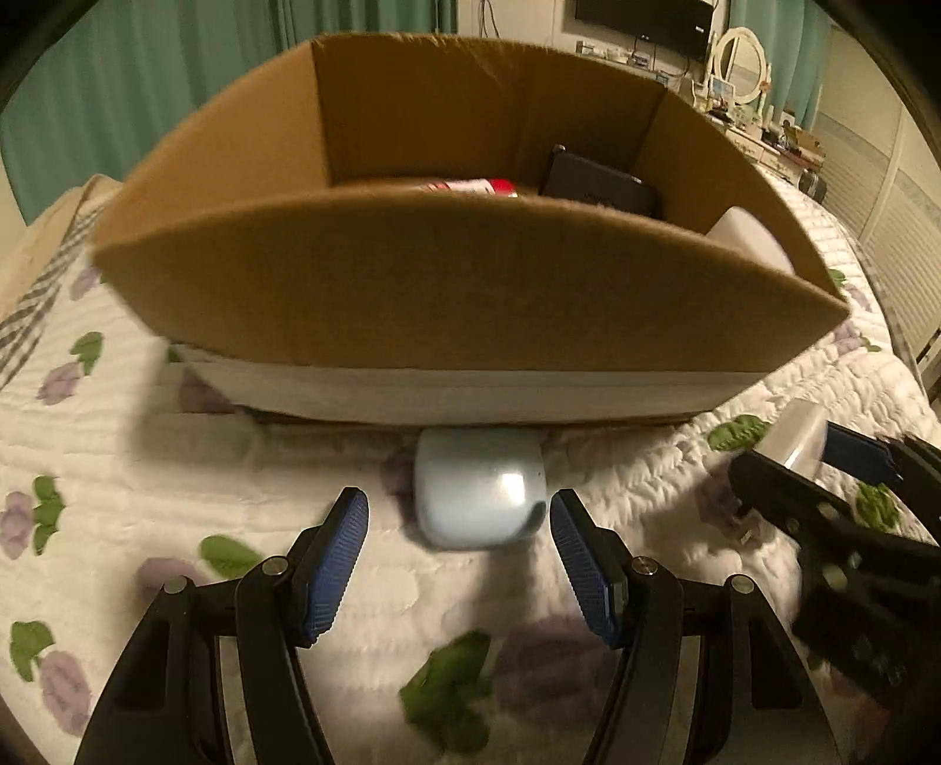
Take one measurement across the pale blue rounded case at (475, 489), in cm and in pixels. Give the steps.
True size ~ 4.7 cm
Edges: (411, 490), (546, 488)
Apparent size = sqrt((546 - 411)**2 + (490 - 488)**2) = 135 px
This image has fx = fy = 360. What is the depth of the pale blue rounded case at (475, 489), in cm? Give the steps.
Distance = focal length * true size / apparent size = 360 * 4.7 / 135 = 12.5 cm
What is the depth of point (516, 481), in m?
0.120
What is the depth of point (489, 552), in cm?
12.1
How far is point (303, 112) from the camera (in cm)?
13.2
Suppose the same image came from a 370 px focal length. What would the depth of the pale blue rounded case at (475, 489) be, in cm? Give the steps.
Distance = focal length * true size / apparent size = 370 * 4.7 / 135 = 12.9 cm
